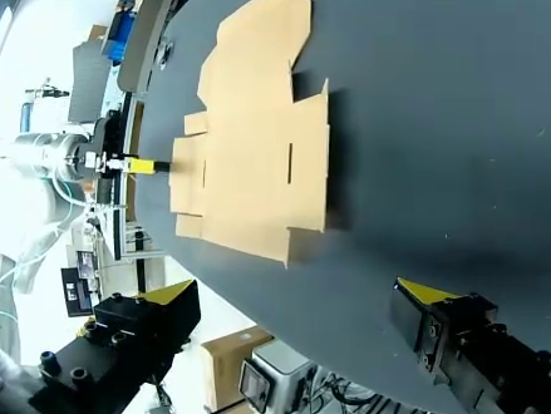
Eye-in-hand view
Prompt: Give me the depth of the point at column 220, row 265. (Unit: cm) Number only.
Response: 38.8

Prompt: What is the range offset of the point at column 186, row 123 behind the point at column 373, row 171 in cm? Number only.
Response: 22.2

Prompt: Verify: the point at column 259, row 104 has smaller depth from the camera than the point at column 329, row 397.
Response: yes

